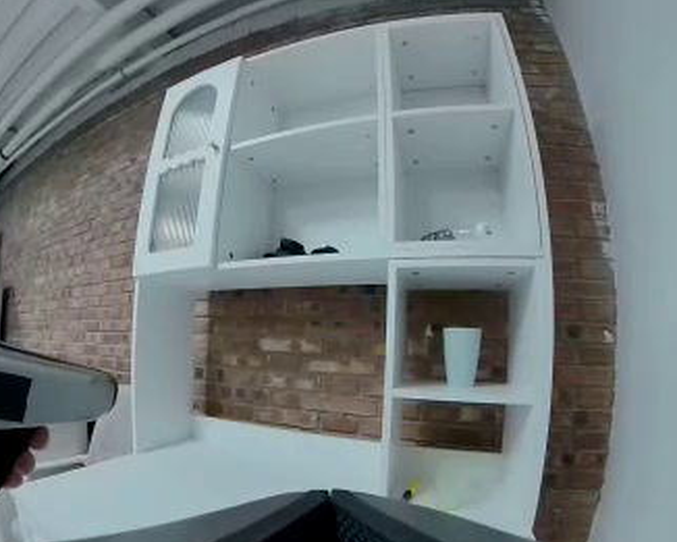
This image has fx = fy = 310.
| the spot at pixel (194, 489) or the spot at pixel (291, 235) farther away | the spot at pixel (291, 235) |
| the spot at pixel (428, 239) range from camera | 681 mm |
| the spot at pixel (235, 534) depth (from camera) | 65 mm |
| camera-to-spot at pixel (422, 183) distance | 864 mm |
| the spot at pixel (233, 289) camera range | 1066 mm |
